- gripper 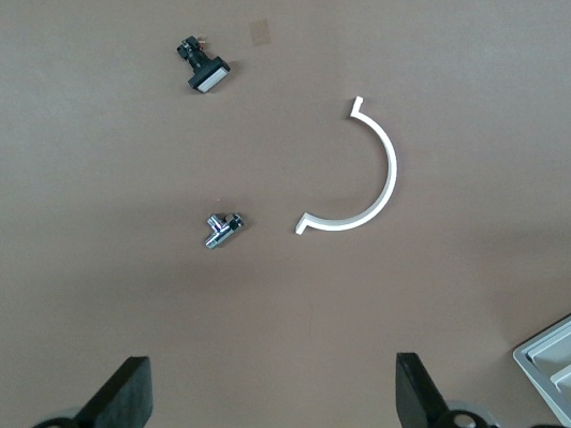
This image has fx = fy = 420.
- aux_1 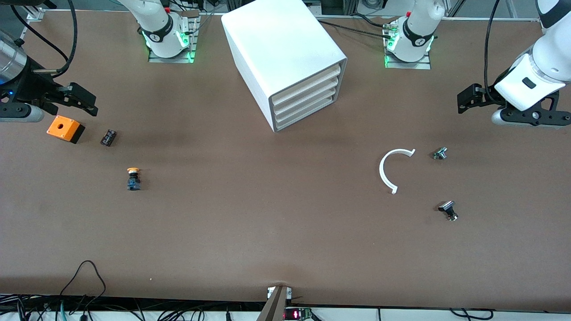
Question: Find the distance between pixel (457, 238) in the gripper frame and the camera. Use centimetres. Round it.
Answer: approx. 56cm

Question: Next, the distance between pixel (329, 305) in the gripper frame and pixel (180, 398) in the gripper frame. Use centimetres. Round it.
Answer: approx. 28cm

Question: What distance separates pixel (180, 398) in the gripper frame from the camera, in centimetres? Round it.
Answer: approx. 65cm

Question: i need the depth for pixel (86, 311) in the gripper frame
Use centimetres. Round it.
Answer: approx. 63cm

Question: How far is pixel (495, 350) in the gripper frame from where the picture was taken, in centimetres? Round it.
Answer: approx. 60cm

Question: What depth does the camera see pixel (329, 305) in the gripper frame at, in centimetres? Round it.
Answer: approx. 60cm

